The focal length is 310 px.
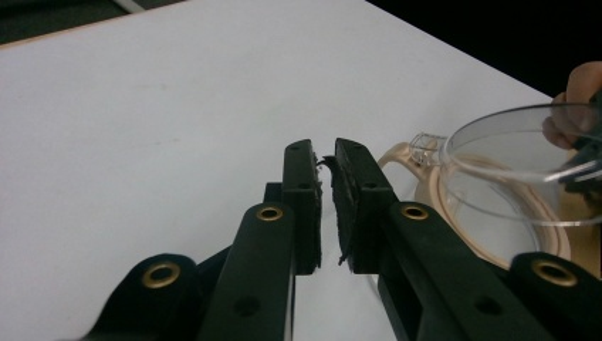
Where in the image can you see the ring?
(428, 192)

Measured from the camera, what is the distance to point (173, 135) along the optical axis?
0.261 m

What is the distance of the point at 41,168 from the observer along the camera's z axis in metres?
0.215

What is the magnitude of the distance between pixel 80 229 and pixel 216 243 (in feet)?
0.281

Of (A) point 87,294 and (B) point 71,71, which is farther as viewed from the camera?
(B) point 71,71

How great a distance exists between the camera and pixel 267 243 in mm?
63

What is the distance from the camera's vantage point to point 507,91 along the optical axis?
1.539 feet

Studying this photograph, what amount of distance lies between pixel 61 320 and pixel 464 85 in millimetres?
508

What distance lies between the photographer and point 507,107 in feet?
1.437

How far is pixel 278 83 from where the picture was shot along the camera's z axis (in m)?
0.345

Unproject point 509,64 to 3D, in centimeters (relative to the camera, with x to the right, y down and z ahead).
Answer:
(37.6, -19.2, 55.3)

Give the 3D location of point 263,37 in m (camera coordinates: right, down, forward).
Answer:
(-0.049, -0.172, 0.398)

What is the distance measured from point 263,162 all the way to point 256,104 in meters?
0.076

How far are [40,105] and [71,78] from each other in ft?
0.130

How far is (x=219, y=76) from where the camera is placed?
32.6 centimetres

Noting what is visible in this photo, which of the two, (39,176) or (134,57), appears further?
(134,57)

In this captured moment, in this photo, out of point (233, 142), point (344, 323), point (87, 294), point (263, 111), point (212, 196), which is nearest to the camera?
point (87, 294)

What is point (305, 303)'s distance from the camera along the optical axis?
0.202 metres
